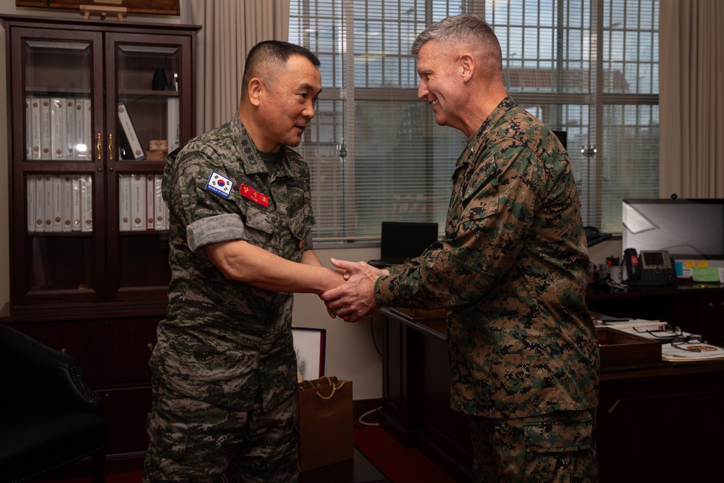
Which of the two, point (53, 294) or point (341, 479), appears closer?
point (341, 479)

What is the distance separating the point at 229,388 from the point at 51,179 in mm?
2139

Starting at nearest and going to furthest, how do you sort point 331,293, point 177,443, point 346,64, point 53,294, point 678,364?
point 177,443 < point 331,293 < point 678,364 < point 53,294 < point 346,64

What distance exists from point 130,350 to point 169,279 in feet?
1.37

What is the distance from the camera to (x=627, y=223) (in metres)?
4.45

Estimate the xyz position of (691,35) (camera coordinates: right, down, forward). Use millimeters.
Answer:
(2200, -1372, 4762)

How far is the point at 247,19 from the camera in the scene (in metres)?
4.03

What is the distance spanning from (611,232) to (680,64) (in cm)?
120

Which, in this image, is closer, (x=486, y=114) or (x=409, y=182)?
(x=486, y=114)

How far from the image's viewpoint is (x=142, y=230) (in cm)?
361

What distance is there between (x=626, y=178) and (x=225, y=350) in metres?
3.82

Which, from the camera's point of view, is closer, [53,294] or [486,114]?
[486,114]

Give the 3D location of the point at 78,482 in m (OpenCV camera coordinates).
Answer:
(-1.35, 1.14, 3.39)

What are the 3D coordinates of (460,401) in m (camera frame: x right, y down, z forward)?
(0.25, 0.41, 1.81)

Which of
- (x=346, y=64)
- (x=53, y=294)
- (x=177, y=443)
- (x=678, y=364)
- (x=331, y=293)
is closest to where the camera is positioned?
(x=177, y=443)

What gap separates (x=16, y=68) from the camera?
334cm

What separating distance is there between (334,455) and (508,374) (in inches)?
59.5

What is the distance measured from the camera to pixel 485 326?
1.72m

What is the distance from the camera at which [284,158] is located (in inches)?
80.2

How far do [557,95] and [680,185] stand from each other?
1.03 m

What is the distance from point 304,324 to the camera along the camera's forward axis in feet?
14.2

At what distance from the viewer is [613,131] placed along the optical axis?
16.0 ft

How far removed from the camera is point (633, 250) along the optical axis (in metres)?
4.31
